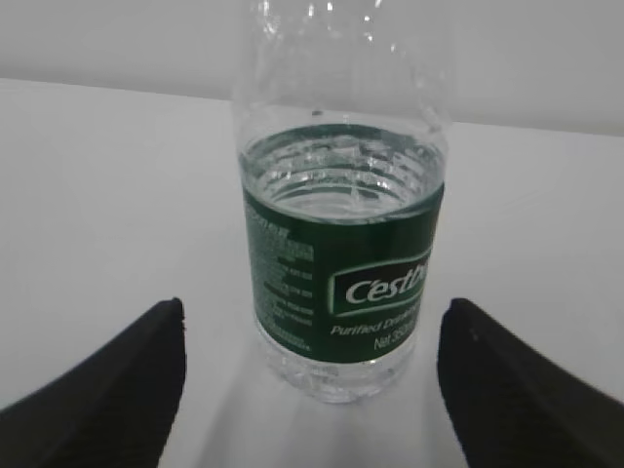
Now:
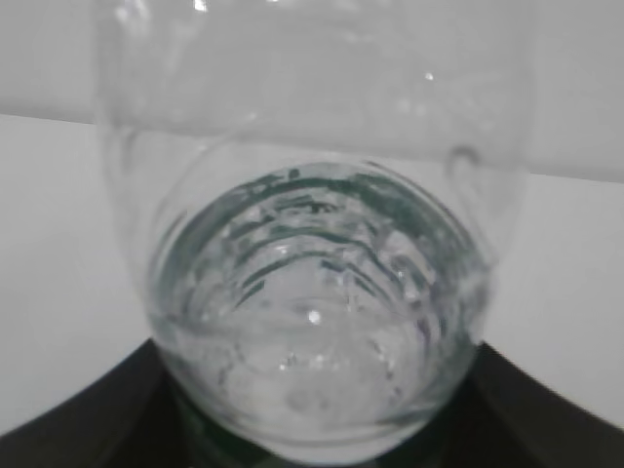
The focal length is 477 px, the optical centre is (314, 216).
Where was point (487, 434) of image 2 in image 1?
on the gripper
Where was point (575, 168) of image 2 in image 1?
[606, 123]
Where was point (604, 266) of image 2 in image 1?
out of view
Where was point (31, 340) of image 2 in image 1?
out of view
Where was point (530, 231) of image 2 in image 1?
[564, 193]
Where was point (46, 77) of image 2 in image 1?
out of view
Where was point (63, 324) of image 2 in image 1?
out of view
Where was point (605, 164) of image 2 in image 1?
out of view
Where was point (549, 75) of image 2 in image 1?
out of view
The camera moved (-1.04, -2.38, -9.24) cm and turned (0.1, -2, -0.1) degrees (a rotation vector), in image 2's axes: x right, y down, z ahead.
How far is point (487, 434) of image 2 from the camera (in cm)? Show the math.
Same point in image 1: it moves with the camera, so can't triangulate
Depth by eye ≈ 8.0 cm
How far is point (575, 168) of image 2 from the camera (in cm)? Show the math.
Same point in image 1: (606, 123)
Lens distortion: small
Without the rotation = (606, 123) rotated by (-0.1, 2, 0.1) degrees = (629, 122)
Shift in x = 629 - 575 = 54 px
Pixels from centre = 629 - 314 = 315 px
Depth = (focal length * move right - pixels from centre * move ahead) / shift = (477 * (-1.04) - 315 * (-9.24)) / 54 = (-496.08 - (-2910.6)) / 54 = 2414.52 / 54 = 44.7 cm
